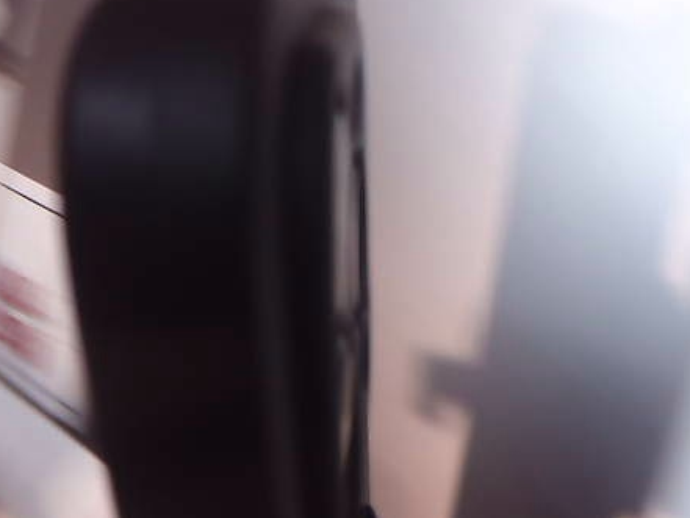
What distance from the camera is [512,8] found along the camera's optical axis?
0.219 meters

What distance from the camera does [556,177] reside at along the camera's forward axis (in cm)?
21.1

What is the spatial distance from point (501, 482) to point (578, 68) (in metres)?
0.128

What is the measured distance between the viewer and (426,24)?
0.775ft

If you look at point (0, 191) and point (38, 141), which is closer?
point (38, 141)

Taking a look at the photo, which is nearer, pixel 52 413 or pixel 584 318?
pixel 584 318

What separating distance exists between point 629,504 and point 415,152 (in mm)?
127

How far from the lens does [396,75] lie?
24.3cm

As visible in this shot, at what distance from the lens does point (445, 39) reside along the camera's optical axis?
0.761 ft

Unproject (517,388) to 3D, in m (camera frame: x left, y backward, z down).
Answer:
(-0.053, -0.217, 0.040)

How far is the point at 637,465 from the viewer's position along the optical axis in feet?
0.644

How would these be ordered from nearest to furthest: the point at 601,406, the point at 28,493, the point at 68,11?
the point at 601,406, the point at 68,11, the point at 28,493

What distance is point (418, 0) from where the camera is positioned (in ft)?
0.779

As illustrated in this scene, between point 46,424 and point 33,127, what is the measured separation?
0.150 meters

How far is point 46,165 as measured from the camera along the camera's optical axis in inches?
13.80

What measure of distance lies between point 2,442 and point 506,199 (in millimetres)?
317

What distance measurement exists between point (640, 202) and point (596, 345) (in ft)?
0.141

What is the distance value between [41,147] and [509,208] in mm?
239

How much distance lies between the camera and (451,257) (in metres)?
0.231

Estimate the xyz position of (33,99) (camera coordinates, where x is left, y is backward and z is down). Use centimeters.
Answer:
(14.8, -35.3, -7.6)

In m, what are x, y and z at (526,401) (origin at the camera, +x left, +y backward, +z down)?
(-0.056, -0.215, 0.044)

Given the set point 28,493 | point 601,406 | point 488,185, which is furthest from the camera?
point 28,493

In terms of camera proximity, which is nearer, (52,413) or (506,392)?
(506,392)
